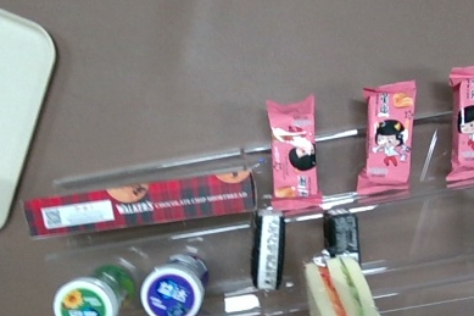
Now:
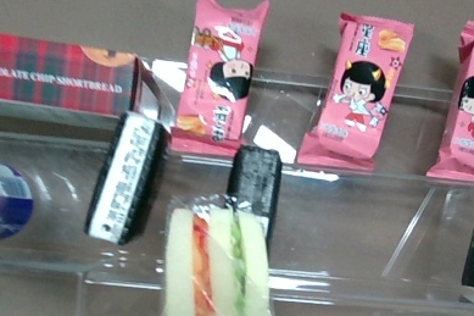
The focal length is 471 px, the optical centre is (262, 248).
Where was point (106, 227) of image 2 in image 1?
[267, 282]
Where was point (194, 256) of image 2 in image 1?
[328, 292]
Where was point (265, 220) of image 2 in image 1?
[355, 254]
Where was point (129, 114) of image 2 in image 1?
[261, 213]
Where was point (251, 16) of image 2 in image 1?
[305, 110]
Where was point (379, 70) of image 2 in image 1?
[398, 122]
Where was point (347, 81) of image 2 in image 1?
[379, 136]
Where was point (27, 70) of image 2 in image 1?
[188, 198]
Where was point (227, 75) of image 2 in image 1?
[299, 155]
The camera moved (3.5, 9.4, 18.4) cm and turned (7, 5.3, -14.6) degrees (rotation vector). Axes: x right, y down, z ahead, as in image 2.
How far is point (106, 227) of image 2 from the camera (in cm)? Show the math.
In image 1: (267, 282)
Lens distortion: small
Corrected for the turn = (267, 282) rotated by (-7, -5.3, 14.6) degrees = (207, 335)
Disparity in y = 335 − 227 = 108 px
Pixels from centre = 335 − 248 = 87 px
Depth = (focal length × move down − pixels from centre × move ahead) / disparity = (471 × 9.4 − 87 × 18.4) / 108 = (4427.4 − 1600.8) / 108 = 2826.6 / 108 = 26.2 cm
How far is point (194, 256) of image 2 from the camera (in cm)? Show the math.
In image 1: (328, 292)
Lens distortion: small
Corrected for the turn = (328, 292) rotated by (-7, -5.3, 14.6) degrees = (265, 360)
Disparity in y = 360 − 256 = 104 px
Pixels from centre = 360 − 248 = 112 px
Depth = (focal length × move down − pixels from centre × move ahead) / disparity = (471 × 9.4 − 112 × 18.4) / 104 = (4427.4 − 2060.8) / 104 = 2366.6 / 104 = 22.8 cm
